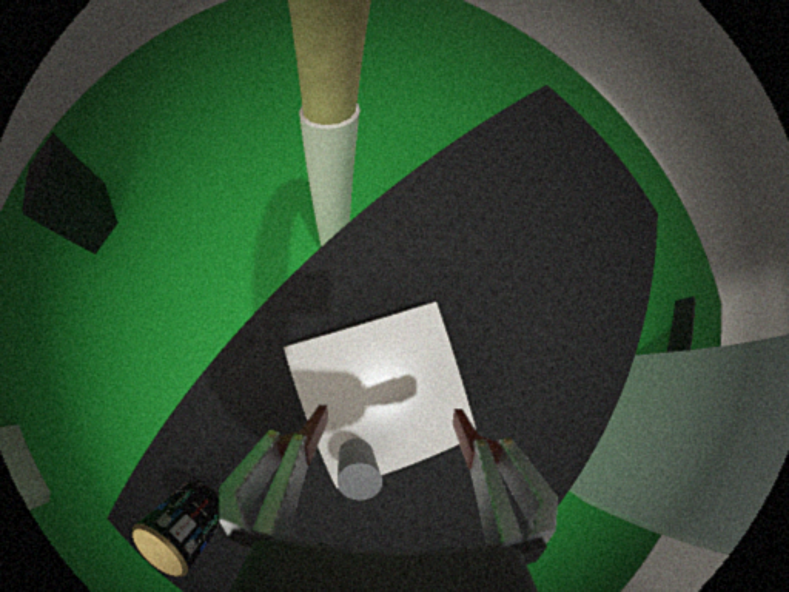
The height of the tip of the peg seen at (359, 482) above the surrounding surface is 5.9cm.
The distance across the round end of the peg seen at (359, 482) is 3.4cm.
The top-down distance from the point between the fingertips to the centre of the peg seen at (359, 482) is 6.3cm.
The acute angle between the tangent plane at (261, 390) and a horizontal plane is 0°.
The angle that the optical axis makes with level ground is 74°.
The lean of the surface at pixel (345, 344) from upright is 90°.
